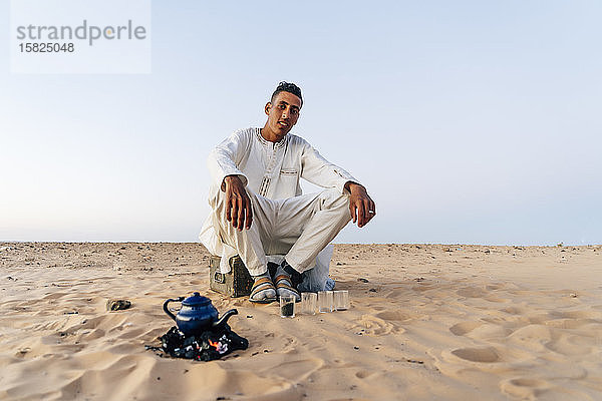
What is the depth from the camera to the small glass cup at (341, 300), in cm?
292.0
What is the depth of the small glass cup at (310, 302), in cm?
280.1
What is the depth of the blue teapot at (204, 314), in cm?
203.9
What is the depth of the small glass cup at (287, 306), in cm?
267.0
